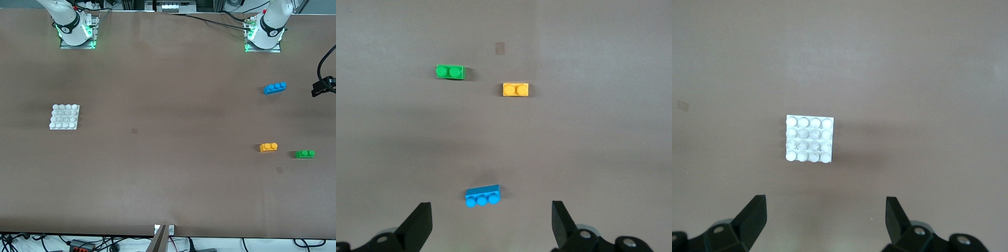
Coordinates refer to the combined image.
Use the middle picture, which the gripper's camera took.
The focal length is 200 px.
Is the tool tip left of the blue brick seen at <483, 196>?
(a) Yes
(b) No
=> (b) No
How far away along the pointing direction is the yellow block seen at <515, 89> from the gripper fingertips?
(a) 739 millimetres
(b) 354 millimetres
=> (b) 354 millimetres
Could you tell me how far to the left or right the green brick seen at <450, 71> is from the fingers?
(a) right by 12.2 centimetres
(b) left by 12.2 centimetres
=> (b) left by 12.2 centimetres
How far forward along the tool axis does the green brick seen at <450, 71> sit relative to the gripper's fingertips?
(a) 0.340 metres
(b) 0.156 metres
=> (a) 0.340 metres
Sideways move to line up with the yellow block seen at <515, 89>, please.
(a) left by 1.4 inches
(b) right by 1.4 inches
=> (b) right by 1.4 inches
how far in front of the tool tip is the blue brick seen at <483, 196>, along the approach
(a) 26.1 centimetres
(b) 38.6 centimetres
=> (b) 38.6 centimetres
